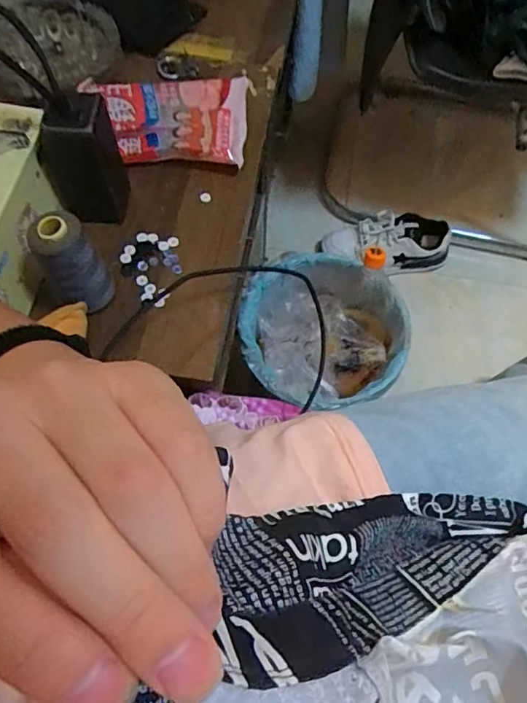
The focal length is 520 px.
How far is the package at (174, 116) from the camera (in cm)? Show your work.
Opposite edges: (78, 89), (248, 89)
True size ≈ 19.1 cm
Apparent size = 248 - 78 = 170 px
Depth = focal length * true size / apparent size = 520 * 19.1 / 170 = 58.4 cm
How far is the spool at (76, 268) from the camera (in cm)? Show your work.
Opposite edges: (43, 214), (95, 313)
True size ≈ 10.1 cm
Apparent size = sqrt((95 - 43)^2 + (313 - 214)^2) = 112 px
Depth = focal length * true size / apparent size = 520 * 10.1 / 112 = 46.9 cm
